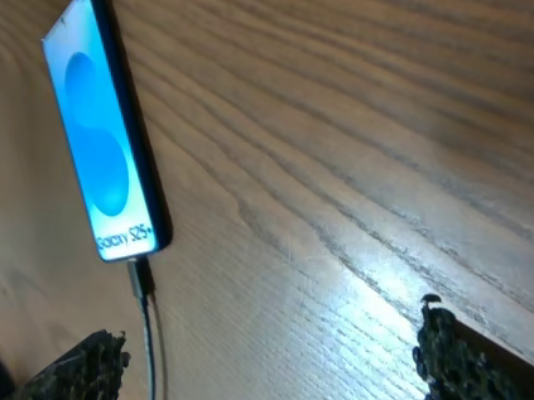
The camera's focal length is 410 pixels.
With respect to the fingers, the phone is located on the left.
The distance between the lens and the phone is 24.0 centimetres.
